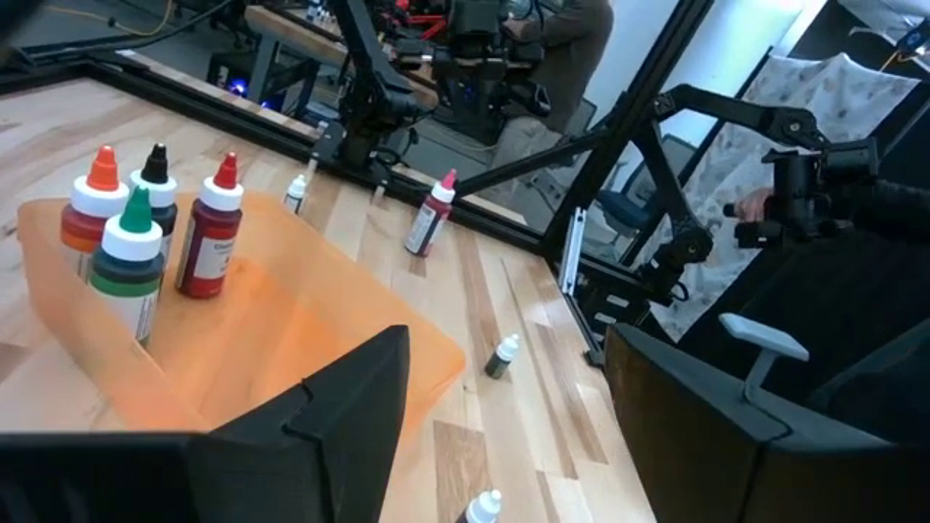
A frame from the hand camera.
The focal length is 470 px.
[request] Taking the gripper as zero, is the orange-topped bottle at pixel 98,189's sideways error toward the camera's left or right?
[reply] left
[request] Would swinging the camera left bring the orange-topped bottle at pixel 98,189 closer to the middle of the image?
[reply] yes
